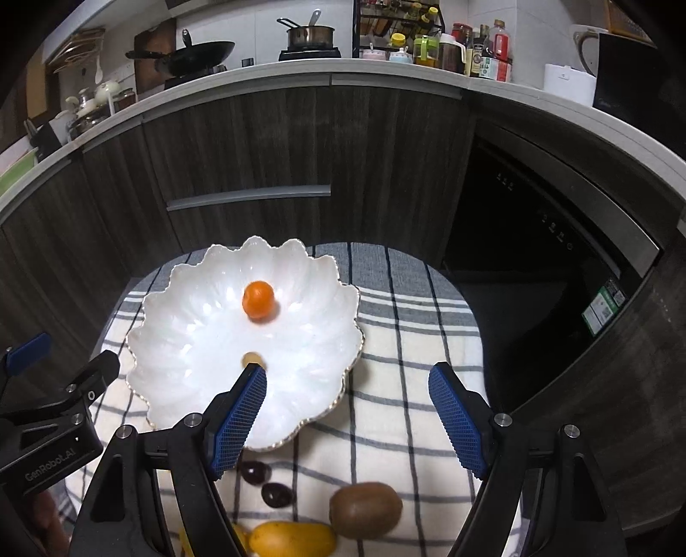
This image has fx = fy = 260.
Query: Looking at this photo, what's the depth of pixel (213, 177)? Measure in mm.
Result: About 696mm.
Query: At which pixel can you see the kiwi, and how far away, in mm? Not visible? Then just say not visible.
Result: (366, 510), 160mm
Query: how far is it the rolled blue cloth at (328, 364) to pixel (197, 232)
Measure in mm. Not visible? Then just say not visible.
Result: not visible
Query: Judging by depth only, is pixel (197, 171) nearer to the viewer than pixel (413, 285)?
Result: No.
